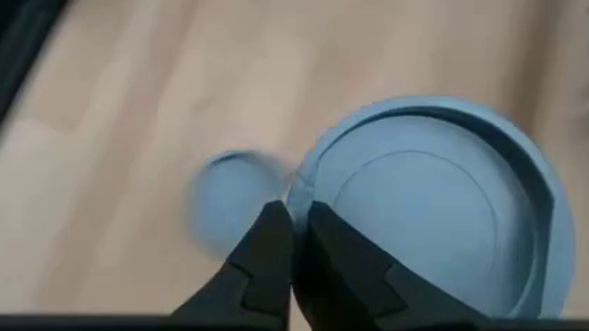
| range to pixel [295, 117] (centimeters) | 33 |
| camera proximity pixel [62, 0] vs pixel [451, 200] | pixel [451, 200] |
| pixel [52, 264] depth (from camera) (centimeters) | 27 |
| farther from camera (pixel [345, 290] vs pixel [375, 28]) | pixel [375, 28] |
